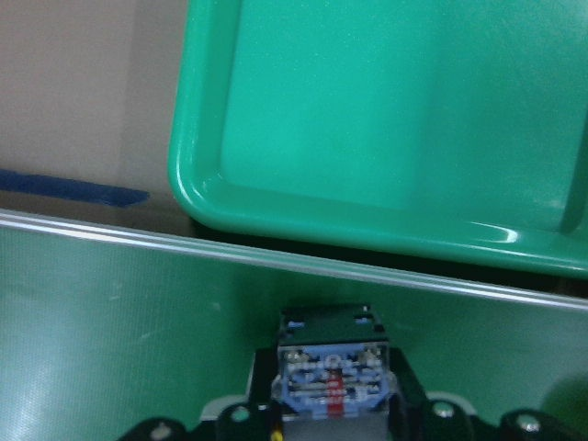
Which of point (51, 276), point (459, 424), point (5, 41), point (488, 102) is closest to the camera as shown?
point (459, 424)

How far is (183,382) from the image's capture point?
0.160 m

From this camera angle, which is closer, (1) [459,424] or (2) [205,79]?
(1) [459,424]

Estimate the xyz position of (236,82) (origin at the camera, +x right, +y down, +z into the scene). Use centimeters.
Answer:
(-3.0, -6.9, 21.3)

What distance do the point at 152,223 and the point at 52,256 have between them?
2.79 inches

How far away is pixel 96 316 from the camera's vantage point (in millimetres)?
153

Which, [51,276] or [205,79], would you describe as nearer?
[51,276]

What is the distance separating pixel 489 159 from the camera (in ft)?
0.772

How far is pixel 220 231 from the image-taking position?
201 millimetres

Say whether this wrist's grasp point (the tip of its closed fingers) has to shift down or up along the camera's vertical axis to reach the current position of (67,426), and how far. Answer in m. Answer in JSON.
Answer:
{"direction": "down", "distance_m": 0.018}

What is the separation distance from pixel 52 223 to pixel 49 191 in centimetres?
7.1

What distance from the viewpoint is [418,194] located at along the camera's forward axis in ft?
0.763

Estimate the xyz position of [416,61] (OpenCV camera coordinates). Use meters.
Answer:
(0.063, -0.084, 0.224)

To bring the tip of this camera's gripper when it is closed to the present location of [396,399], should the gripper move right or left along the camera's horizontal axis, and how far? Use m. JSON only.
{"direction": "right", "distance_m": 0.019}

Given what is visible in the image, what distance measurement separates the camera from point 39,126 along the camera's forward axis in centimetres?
20.7

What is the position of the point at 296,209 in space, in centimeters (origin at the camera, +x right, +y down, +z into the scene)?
(0.0, -0.5, 21.1)

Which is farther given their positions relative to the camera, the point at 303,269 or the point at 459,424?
the point at 303,269

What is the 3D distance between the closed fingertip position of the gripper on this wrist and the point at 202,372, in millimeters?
47

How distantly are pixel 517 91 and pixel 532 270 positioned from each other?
0.097 metres

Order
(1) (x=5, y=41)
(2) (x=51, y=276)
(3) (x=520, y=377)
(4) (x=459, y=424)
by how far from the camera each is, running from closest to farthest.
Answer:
(4) (x=459, y=424)
(2) (x=51, y=276)
(3) (x=520, y=377)
(1) (x=5, y=41)

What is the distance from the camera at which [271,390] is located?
129 mm

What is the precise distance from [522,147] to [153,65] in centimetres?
20.0

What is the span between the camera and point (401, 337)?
0.170m

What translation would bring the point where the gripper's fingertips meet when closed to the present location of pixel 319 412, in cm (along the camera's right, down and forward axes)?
(-0.5, 0.0, -3.3)

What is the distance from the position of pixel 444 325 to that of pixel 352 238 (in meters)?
0.058

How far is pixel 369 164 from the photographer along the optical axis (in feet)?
0.746

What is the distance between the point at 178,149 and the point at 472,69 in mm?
159
